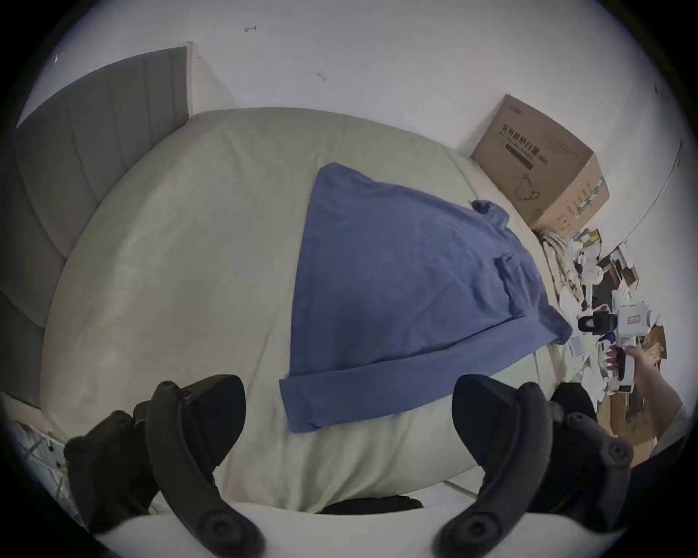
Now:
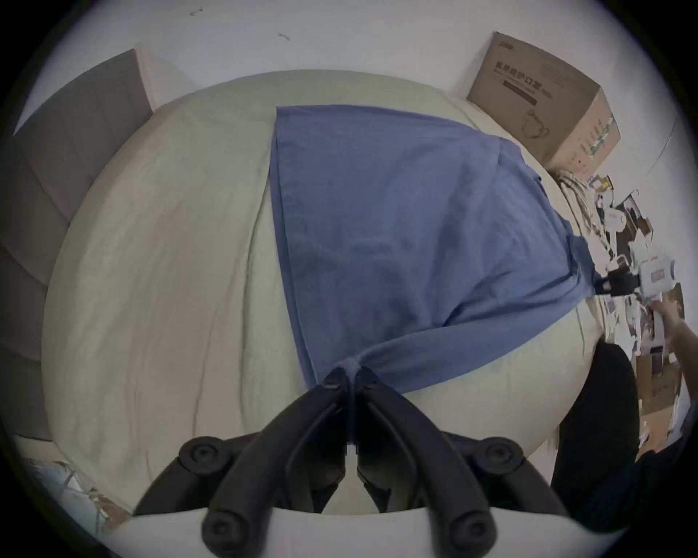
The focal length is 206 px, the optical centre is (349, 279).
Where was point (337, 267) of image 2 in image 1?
[359, 303]
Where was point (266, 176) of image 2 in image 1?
[309, 224]
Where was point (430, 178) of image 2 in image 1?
[427, 243]
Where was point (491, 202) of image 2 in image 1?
[472, 263]
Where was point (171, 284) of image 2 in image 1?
[230, 295]
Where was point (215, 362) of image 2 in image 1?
[268, 359]
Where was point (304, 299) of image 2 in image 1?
[336, 322]
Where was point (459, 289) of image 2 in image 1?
[438, 327]
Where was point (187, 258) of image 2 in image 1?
[245, 278]
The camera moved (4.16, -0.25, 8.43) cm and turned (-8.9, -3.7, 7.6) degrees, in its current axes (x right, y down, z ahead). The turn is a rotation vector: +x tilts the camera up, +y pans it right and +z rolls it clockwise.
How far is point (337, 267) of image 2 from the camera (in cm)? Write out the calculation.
Same point in image 1: (359, 303)
Lens distortion: small
Corrected for the turn = (359, 303) rotated by (8.9, 3.7, -7.6) degrees = (373, 269)
Disparity in x = 373 − 337 = 36 px
Pixels from centre = 373 − 349 = 24 px
Depth = (focal length × move right − pixels from centre × move ahead) ÷ disparity = (206 × 4.16 − 24 × 8.43) ÷ 36 = (856.96 − 202.32) ÷ 36 = 654.64 ÷ 36 = 18.2 cm
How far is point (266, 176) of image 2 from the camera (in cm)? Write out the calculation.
Same point in image 1: (309, 224)
Lens distortion: too large to triangulate
Depth ≈ 21.5 cm
